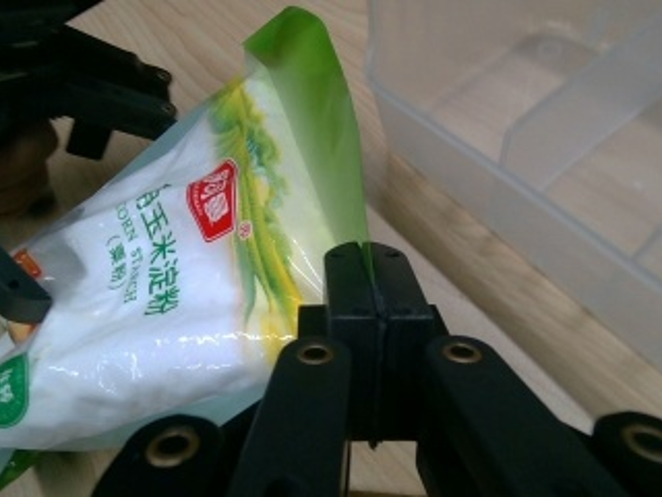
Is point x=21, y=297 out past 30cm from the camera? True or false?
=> false
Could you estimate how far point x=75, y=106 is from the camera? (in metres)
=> 0.198m
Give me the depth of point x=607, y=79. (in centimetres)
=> 22.9cm
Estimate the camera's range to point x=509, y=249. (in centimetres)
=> 19.8cm
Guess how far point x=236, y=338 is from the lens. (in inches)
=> 5.0in
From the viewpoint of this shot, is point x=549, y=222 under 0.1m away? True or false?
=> false
